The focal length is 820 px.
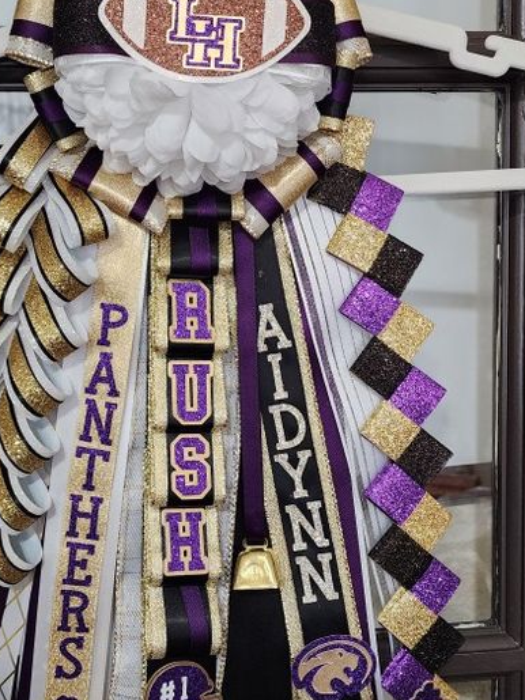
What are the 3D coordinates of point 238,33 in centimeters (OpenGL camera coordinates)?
(-1, 16, -42)

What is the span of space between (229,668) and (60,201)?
0.29 metres

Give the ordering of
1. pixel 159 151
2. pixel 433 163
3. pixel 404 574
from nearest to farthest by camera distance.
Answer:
pixel 159 151 → pixel 404 574 → pixel 433 163

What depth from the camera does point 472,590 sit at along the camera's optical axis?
2.21 ft

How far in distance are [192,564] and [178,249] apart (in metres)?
0.18

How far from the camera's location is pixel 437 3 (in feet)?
2.01

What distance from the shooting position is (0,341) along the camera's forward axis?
1.50ft

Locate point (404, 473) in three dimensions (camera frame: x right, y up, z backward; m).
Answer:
(0.09, -0.08, -0.51)

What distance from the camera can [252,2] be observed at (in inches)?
16.6

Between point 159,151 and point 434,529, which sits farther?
point 434,529

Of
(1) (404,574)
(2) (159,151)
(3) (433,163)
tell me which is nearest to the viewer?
(2) (159,151)

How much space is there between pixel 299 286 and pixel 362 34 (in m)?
0.15

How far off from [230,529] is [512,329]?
291 mm

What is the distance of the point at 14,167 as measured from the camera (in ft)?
1.47

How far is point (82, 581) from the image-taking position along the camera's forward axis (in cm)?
46

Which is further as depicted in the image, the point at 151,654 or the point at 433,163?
the point at 433,163

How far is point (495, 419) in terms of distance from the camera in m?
0.66

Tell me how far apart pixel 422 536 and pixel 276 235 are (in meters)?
0.20

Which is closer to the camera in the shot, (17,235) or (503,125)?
(17,235)

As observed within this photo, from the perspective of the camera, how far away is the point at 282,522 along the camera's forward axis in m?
0.49

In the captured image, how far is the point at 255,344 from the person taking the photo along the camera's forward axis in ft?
1.55

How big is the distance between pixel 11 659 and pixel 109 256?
25cm

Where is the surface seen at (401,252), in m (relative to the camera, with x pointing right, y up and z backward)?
(0.08, 0.06, -0.50)
